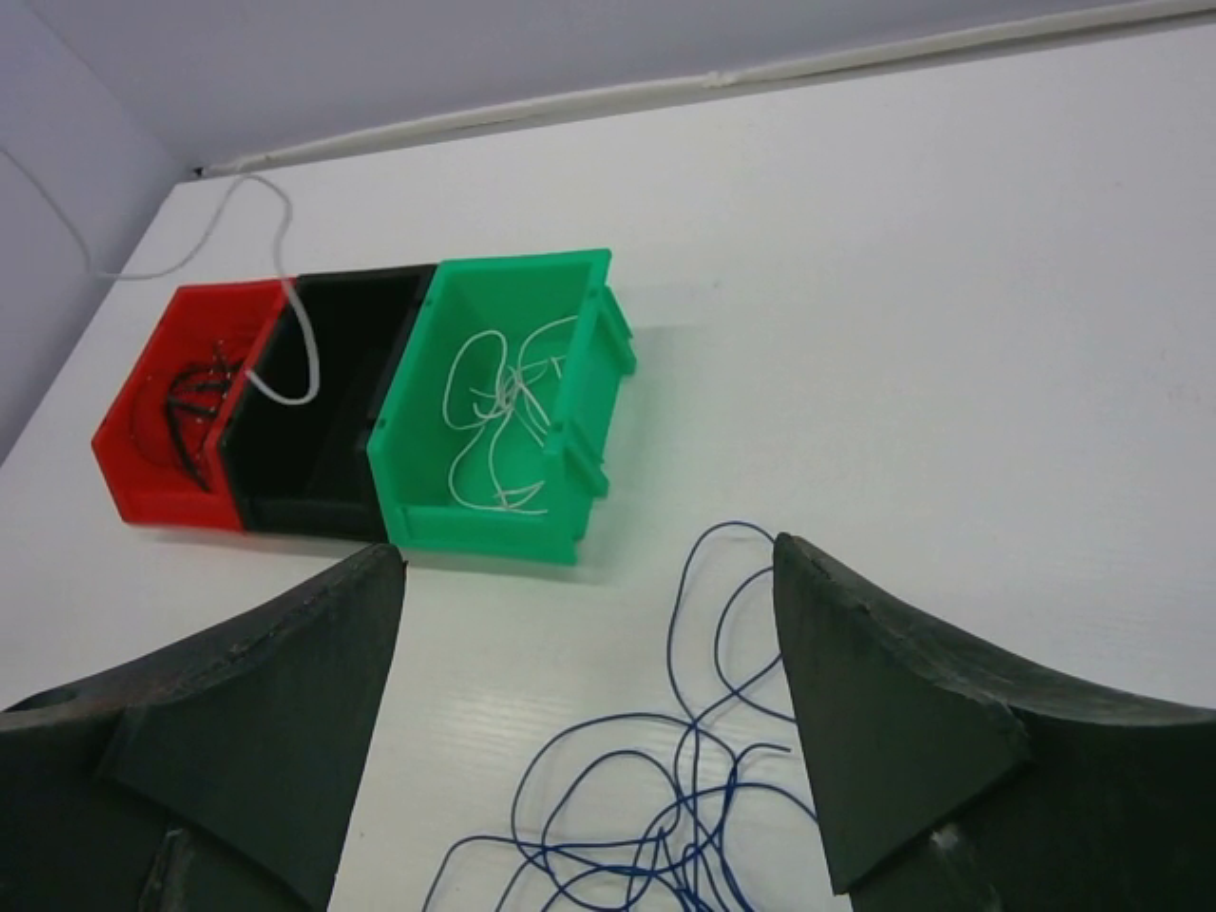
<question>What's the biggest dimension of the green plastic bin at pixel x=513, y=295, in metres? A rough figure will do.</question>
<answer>0.18 m</answer>
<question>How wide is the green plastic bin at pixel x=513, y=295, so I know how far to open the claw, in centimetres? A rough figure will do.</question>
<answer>13 cm</answer>
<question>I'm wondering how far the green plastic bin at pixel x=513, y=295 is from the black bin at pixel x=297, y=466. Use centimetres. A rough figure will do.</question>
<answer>20 cm</answer>
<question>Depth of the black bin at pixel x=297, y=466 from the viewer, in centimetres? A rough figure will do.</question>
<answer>52 cm</answer>
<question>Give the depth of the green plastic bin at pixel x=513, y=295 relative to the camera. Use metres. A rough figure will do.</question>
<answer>0.48 m</answer>
